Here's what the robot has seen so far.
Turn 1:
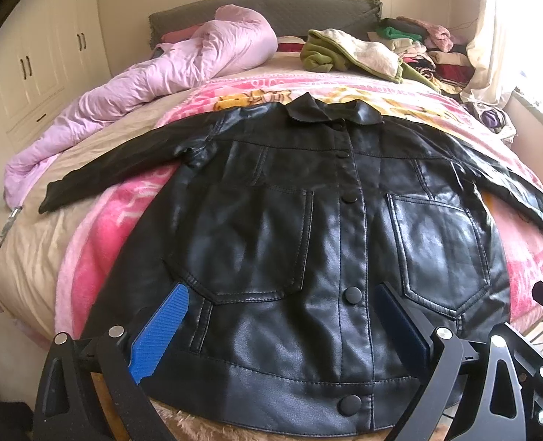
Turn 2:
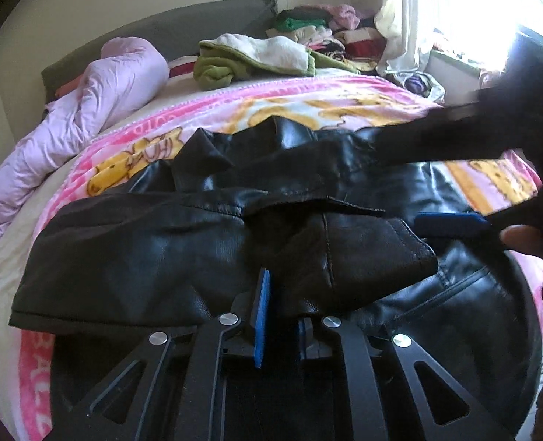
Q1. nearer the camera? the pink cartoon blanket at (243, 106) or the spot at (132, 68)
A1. The pink cartoon blanket at (243, 106).

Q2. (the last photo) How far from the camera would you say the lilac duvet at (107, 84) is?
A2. 51.6 centimetres.

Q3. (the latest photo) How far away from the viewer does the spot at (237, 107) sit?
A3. 45.3 centimetres.

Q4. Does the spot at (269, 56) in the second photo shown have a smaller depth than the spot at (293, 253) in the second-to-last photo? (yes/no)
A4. No.

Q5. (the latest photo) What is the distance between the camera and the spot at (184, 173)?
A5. 24.6 centimetres.

